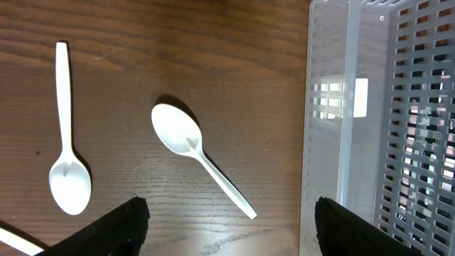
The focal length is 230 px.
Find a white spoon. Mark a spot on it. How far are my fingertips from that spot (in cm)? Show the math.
Where the fingertips would meet: at (226, 210), depth ≈ 9.5 cm
White spoon: at (178, 130), depth ≈ 23.3 cm
Forward = object depth − fingertip depth = 23.3 − 9.5 = 13.8 cm
Right of the fingertips ≈ -5.1 cm
Down from the fingertips ≈ -3.2 cm
Total distance = √(forward² + right² + down²) = √(13.8² + (-5.1)² + (-3.2)²) = 15.1 cm
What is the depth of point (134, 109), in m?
0.230
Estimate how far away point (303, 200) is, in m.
0.274
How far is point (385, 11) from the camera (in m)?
0.261
